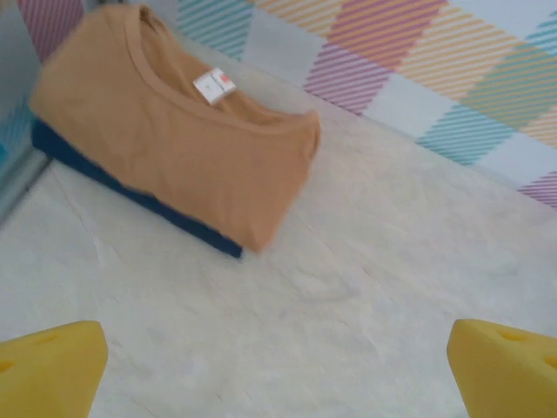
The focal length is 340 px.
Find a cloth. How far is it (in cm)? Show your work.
Position in the image: (227, 163)
Endpoints: (59, 48), (295, 196)
Size in pixels = √((295 − 59)² + (196 − 48)²) = 279 px
Actual size ≈ 22.7 cm
Distance = focal length × actual size / size in pixels = 340 × 22.7 / 279 = 27.7 cm
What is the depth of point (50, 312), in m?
0.270
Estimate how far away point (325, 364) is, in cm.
31.3
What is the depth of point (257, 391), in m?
0.288
